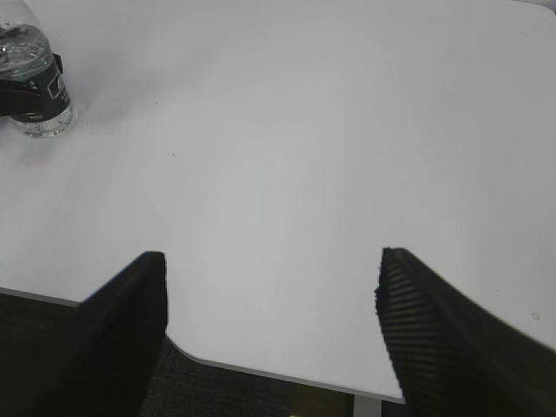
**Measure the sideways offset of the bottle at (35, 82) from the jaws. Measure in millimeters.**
Roughly 214 millimeters left for the bottle at (35, 82).

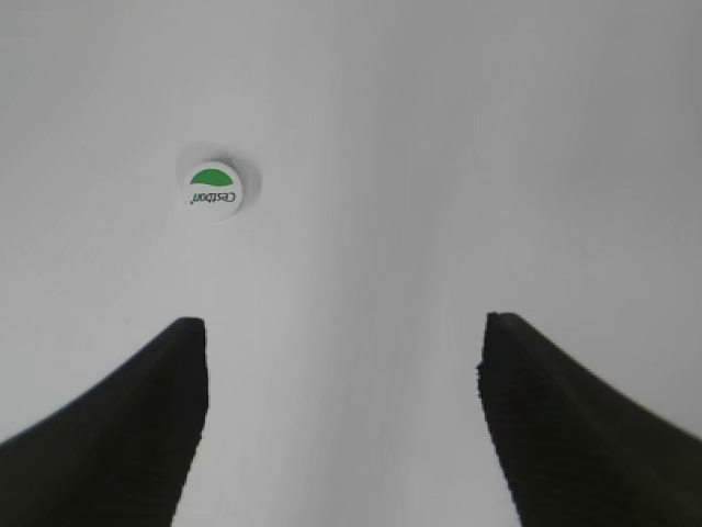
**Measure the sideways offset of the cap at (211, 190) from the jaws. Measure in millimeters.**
Roughly 68 millimeters left for the cap at (211, 190).

